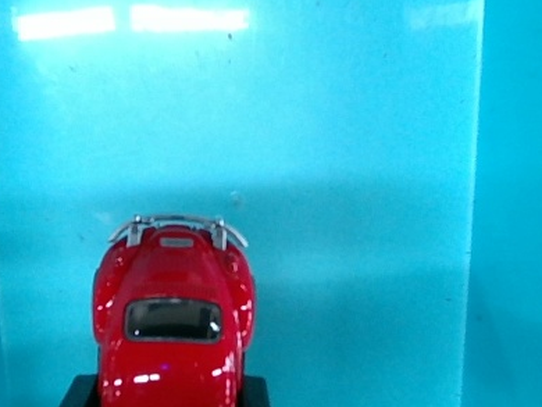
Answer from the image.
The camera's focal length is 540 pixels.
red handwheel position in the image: No red handwheel in view
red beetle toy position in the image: 170,350
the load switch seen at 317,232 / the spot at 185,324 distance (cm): No load switch in this image
